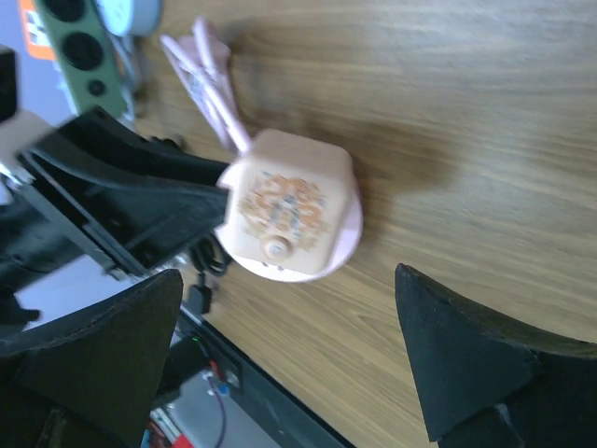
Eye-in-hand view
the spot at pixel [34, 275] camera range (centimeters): 27
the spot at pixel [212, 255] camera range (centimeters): 44
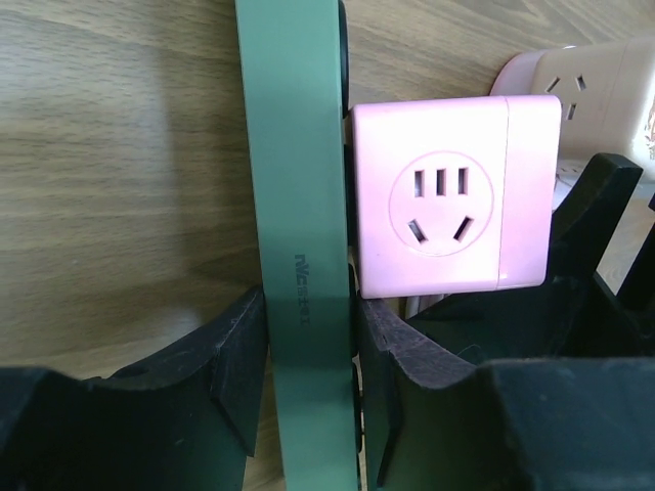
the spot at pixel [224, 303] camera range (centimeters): 17
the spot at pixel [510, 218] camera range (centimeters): 12
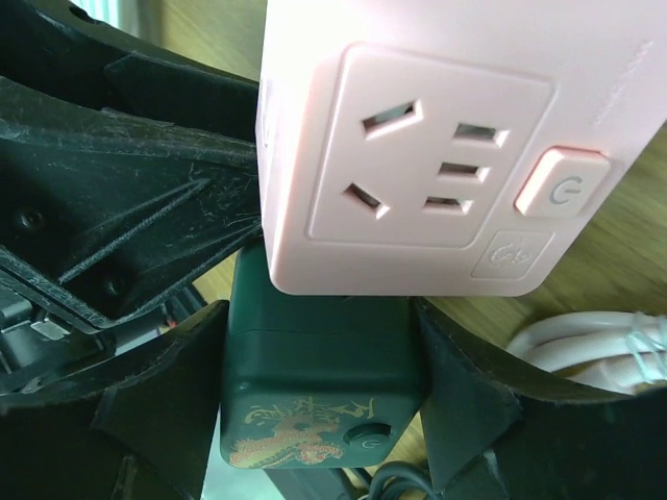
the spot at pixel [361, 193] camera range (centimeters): 7
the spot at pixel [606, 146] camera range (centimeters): 7
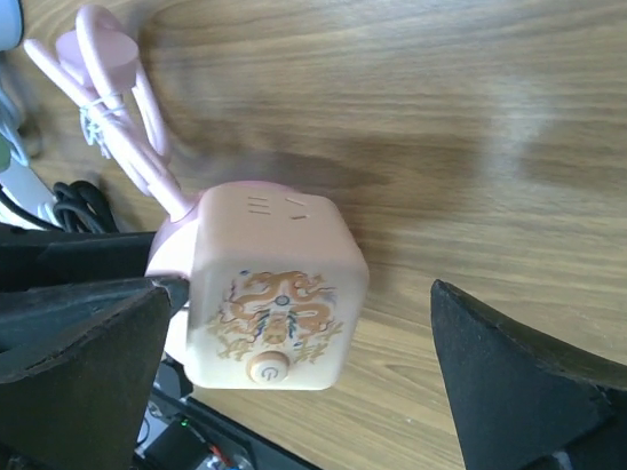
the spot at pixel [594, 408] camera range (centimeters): 6
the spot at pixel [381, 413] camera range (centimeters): 31
